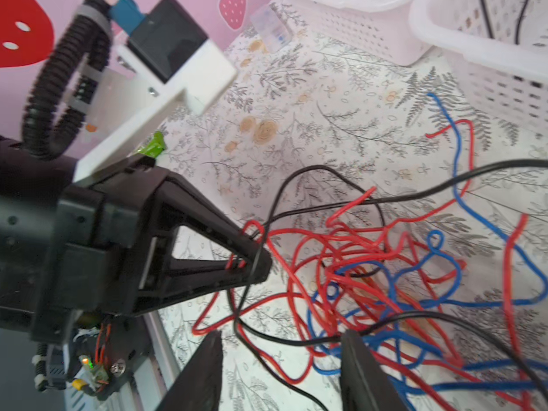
I'm trying to figure out if the spot at pixel x=450, y=249 or the spot at pixel x=217, y=230 is closer to the camera. Which? Tell me briefly.
The spot at pixel x=217, y=230 is closer.
Quick one: depth of the spot at pixel x=184, y=92? Tell me briefly.
The spot at pixel x=184, y=92 sits about 13.8 cm away.
Give me the range from the camera to the spot at pixel x=28, y=71. Tell me briefly.
Depth: 45.8 cm.
Is it more than 60 cm from the camera to the spot at pixel x=13, y=397?
No
Say which is more distant from the camera: the spot at pixel x=216, y=227 or the spot at pixel x=209, y=79. Tell me briefly.
The spot at pixel x=216, y=227 is further.
Using depth, how far is the spot at pixel x=13, y=397 from the spot at pixel x=217, y=230? Tell me briefly.
I get 43.0 cm.
what is distance between the spot at pixel x=216, y=227 and the spot at pixel x=28, y=71
Tell me briefly.
Looks like 51.0 cm.
Distance, the spot at pixel x=450, y=249 to the spot at pixel x=209, y=79? Tell me briefly.
They're about 21.0 cm apart.
